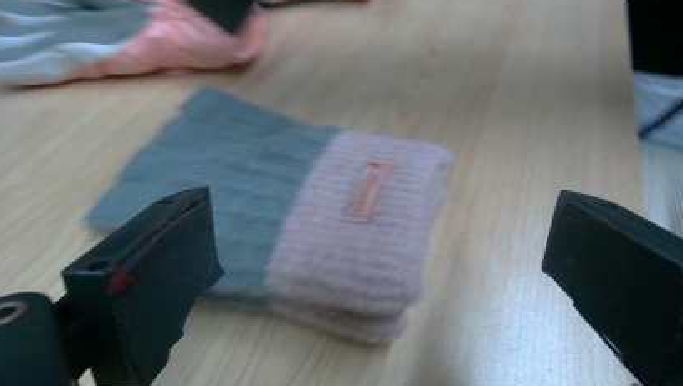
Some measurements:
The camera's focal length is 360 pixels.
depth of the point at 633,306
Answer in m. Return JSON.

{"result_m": 0.069}

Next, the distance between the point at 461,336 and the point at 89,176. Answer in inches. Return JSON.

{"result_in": 8.1}

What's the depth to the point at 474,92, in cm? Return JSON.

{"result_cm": 23.2}

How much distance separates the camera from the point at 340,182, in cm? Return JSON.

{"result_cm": 14.9}

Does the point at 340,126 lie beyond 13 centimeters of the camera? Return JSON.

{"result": true}

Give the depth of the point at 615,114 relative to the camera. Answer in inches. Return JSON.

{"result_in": 8.4}

